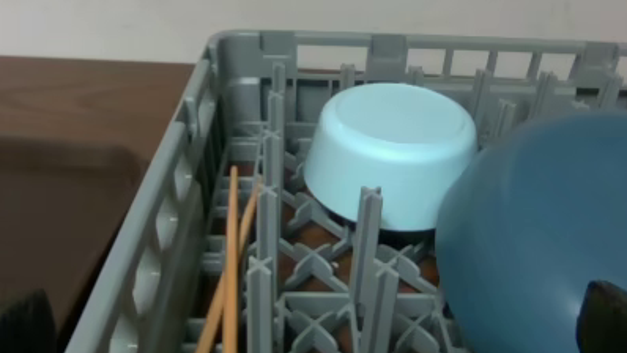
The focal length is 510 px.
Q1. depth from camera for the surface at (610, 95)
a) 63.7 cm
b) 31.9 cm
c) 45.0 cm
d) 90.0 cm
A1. c) 45.0 cm

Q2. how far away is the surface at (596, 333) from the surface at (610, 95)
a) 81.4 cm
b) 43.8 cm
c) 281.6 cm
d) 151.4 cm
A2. b) 43.8 cm

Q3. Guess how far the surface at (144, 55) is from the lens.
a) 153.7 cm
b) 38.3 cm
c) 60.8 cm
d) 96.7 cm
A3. c) 60.8 cm

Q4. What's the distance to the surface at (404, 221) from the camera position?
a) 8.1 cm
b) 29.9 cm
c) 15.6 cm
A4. b) 29.9 cm

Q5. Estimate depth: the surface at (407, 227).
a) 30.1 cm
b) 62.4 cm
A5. a) 30.1 cm

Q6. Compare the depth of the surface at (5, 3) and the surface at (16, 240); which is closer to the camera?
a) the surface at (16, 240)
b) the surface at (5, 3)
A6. a) the surface at (16, 240)

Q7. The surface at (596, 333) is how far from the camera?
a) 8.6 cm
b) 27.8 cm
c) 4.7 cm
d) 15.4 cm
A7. a) 8.6 cm

